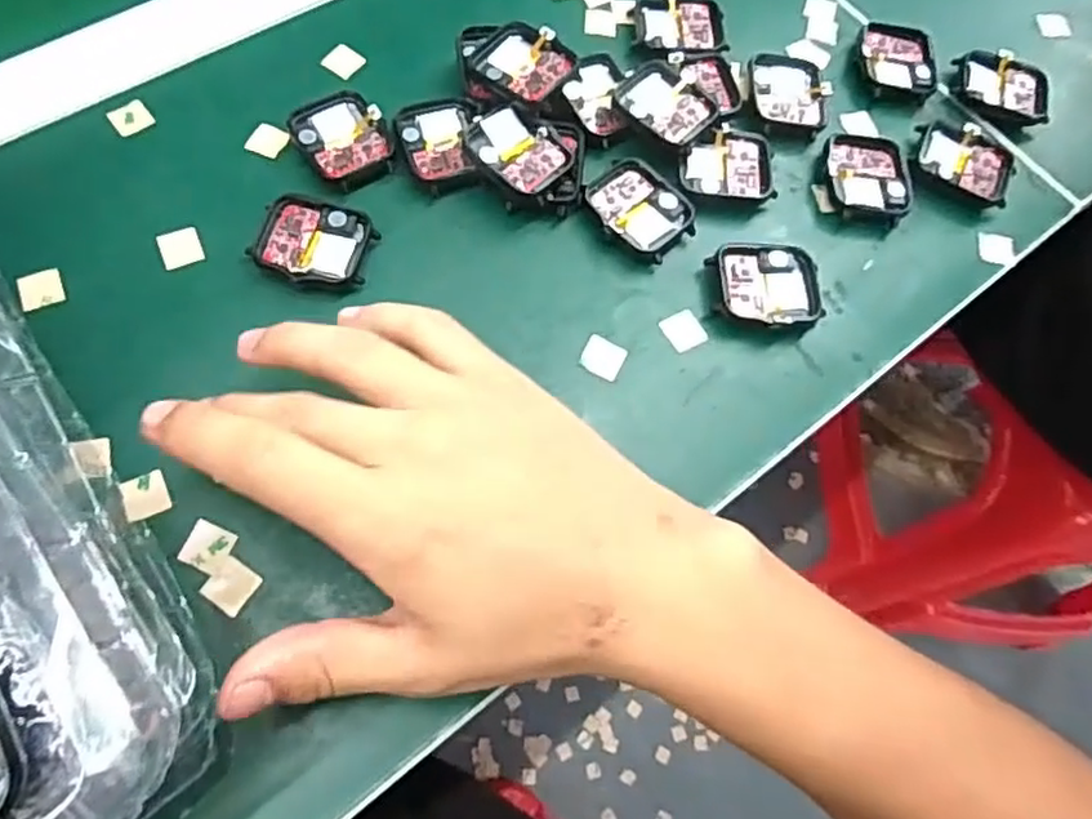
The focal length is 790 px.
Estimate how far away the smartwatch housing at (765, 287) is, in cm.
33.9
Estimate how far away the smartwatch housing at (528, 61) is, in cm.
35.2
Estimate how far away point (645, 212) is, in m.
0.344
